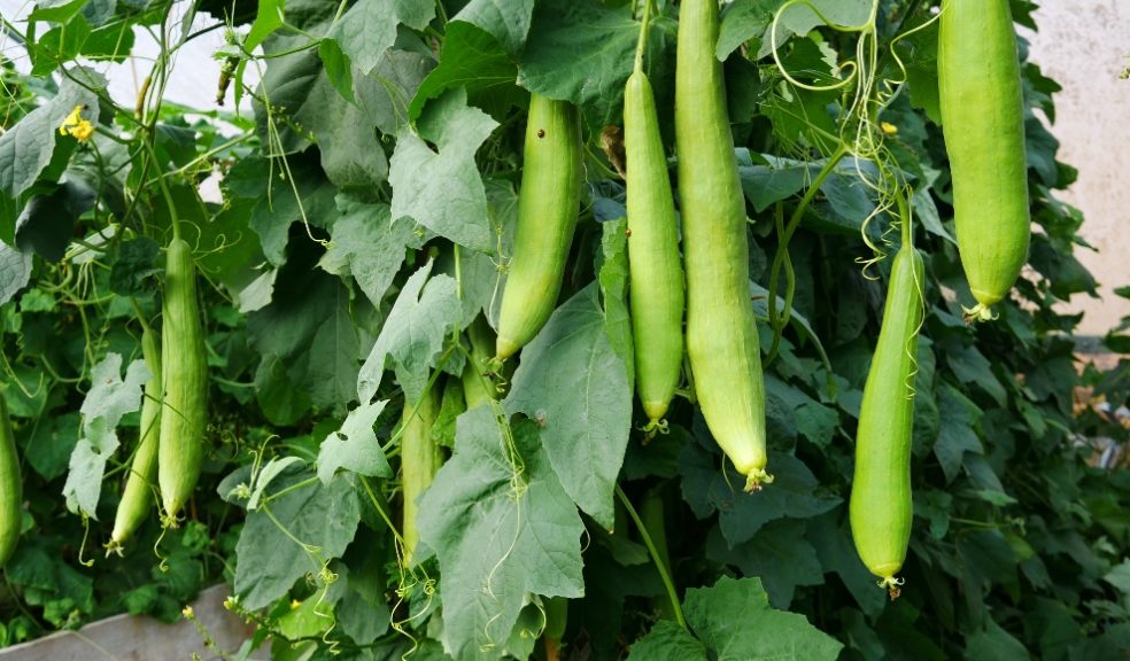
From where this photo was taken, how far away is the long green gourd at (887, 428) in m? Reply in plain English.
=> I'd say 1.18 metres.
Is the spot at pixel (619, 306) more remote from the camera than the plant stem at (653, 557)?
=> no
Where along the depth axis is the large green leaf at (577, 402), counting from the camera in m? Reply in plain English.
=> 1.29 metres.
Find the real distance, not the image one, between the long green gourd at (887, 428) and the large green leaf at (577, 402). (Unit: m) Reply in plain English.
=> ~0.26 metres
Find the distance between the gourd with ridged skin at (651, 254) and the camera. (Unit: m) Reply in plain English.
=> It's 1.20 metres away.
